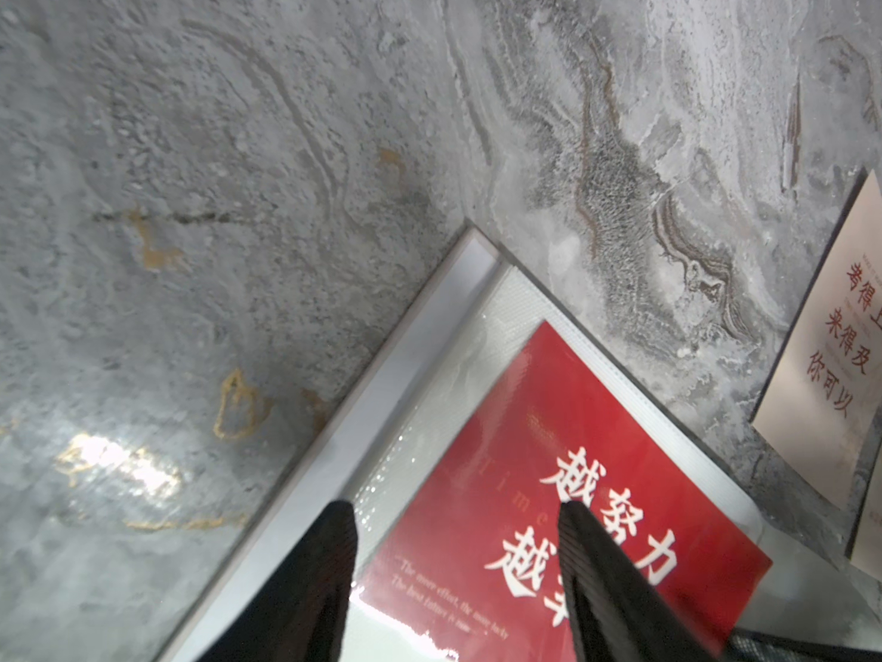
Prompt: distance left right from fingers to the cream card located at (x=853, y=328)?
Response: Approximately 21.3cm right.

Prompt: Give me the depth of the red card located at (x=463, y=572).
Response: Roughly 12.2cm from the viewpoint.

Prompt: tell me up or down in the wrist image to point at the red card located at (x=463, y=572)
Response: Down.

